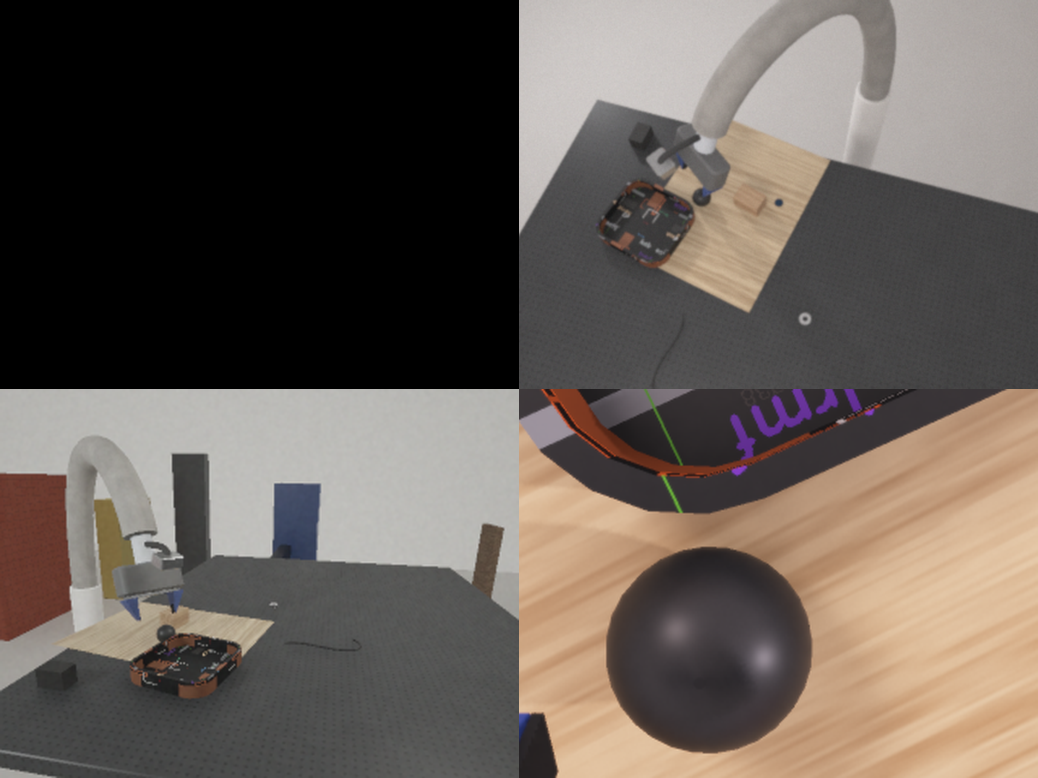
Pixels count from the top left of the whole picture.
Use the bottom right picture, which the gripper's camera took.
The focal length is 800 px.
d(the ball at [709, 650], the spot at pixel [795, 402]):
6 cm
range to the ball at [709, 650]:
15 cm
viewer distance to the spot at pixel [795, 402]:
18 cm
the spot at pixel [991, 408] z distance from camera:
18 cm
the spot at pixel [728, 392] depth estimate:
18 cm
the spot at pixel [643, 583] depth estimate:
16 cm
